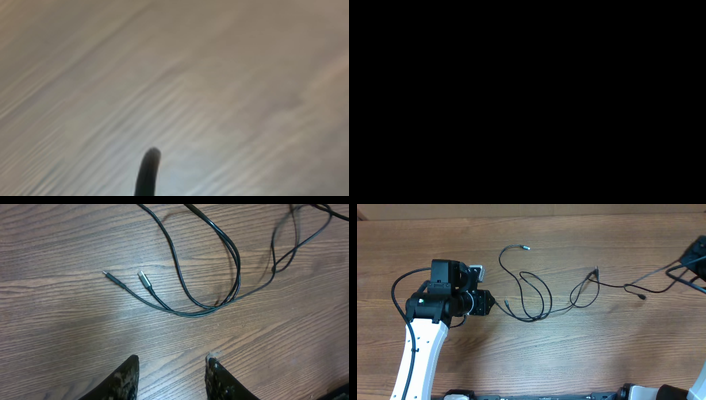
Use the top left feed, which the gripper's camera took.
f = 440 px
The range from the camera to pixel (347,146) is 18.1 inches.
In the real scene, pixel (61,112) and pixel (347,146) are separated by 12.5 inches, point to point.
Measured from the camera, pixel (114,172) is 18.9 inches away.
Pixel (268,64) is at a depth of 19.7 inches.
